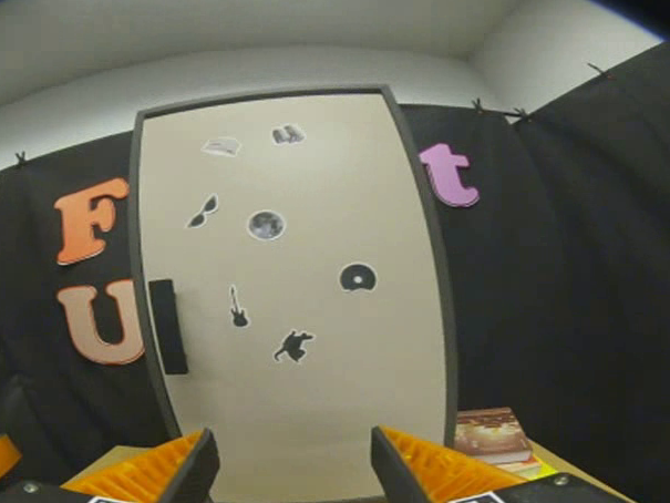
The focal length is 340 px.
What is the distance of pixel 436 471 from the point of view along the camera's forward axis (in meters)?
0.088

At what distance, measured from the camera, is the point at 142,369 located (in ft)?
2.728

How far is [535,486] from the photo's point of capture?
57 millimetres

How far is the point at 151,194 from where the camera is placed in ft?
1.107

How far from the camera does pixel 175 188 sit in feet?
1.121

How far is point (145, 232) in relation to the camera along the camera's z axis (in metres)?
0.330

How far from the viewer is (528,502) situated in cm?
5.0

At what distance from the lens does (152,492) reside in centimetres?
6.4

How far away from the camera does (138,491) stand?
0.063 meters
